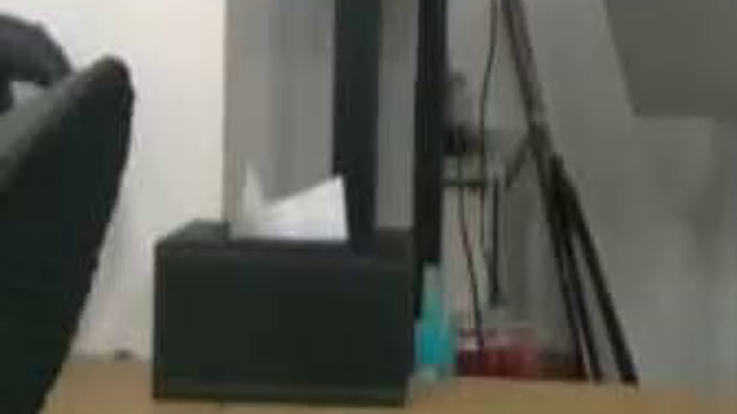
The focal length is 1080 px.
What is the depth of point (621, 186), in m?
3.250
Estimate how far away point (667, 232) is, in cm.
323.5
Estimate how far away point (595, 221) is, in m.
3.263
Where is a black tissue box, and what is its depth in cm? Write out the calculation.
Location: (260, 322)
Opposite edges: (157, 310), (413, 319)
Size in pixels = sqrt((413 - 157)^2 + (319 - 310)^2) = 256 px
Real size ≈ 20.0 cm
Distance = focal length * real size / size in pixels = 1080 * 20.0 / 256 = 84.4 cm
